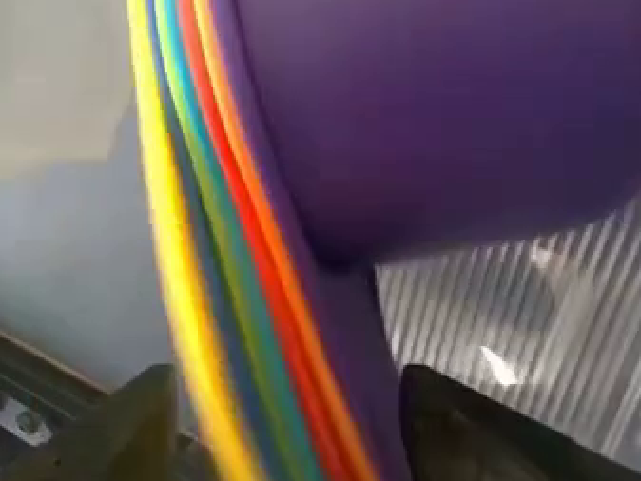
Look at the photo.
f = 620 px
After the stacked handles at x=257, y=421 and the measuring cups at x=457, y=86 trade places, the stacked handles at x=257, y=421 ends up on which side of where it started in the image, right or left?
Answer:
Right.
Which way should the gripper drift, right or left, to bump into the measuring cups at x=457, y=86?
Answer:
Right.
